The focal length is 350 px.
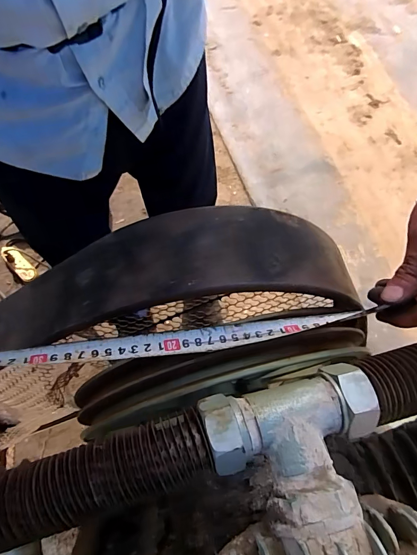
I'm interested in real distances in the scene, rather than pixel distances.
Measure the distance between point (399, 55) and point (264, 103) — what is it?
656 millimetres

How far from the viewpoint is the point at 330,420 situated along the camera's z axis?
0.181 metres

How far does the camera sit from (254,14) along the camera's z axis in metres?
1.807

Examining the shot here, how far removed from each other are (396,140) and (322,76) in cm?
44.0

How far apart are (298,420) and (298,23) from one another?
6.787 feet

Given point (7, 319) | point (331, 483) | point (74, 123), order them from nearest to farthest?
1. point (331, 483)
2. point (7, 319)
3. point (74, 123)

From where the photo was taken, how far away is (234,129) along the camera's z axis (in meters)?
1.456

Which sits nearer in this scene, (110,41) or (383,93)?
(110,41)

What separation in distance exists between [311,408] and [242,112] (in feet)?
4.955

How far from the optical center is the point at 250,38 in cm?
171.4

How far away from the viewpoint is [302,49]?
1733 millimetres

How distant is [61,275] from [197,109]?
1.390 feet

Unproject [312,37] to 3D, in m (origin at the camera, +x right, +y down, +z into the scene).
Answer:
(0.446, -1.025, 1.750)

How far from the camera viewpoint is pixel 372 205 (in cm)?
135.1

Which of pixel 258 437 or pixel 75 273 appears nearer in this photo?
pixel 258 437

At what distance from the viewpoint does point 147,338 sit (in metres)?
0.269

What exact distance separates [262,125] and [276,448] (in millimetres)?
1509

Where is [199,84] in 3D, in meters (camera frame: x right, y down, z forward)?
(-0.018, -0.297, 0.610)

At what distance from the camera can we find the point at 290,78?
1.665 m

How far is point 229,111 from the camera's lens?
4.894ft

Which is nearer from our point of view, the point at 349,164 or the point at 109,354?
the point at 109,354

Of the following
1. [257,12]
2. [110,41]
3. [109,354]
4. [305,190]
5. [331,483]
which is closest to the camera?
[331,483]

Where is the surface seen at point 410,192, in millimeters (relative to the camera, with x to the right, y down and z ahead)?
(778, -310, 1475)
